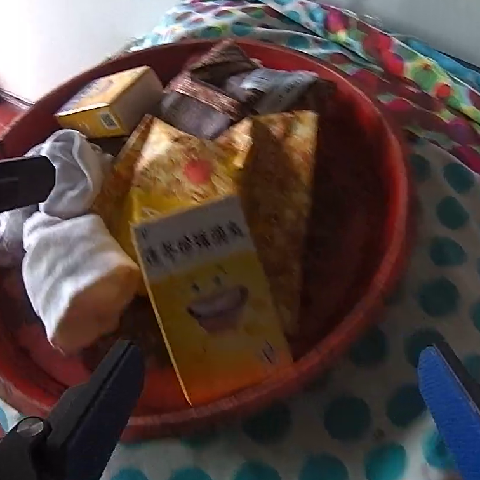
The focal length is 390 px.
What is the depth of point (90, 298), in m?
0.176
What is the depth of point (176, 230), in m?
0.167
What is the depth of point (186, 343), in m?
0.162
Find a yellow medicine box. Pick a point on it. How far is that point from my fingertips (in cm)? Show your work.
Where the fingertips would meet: pixel (284, 347), depth ≈ 12.9 cm
Yellow medicine box: pixel (206, 283), depth ≈ 16.6 cm
Ahead = object depth - fingertip depth = 16.6 - 12.9 = 3.7 cm
Right of the fingertips ≈ -3.4 cm
Down from the fingertips ≈ -1.8 cm
Distance = √(ahead² + right² + down²) = √(3.7² + (-3.4)² + (-1.8)²) = 5.3 cm
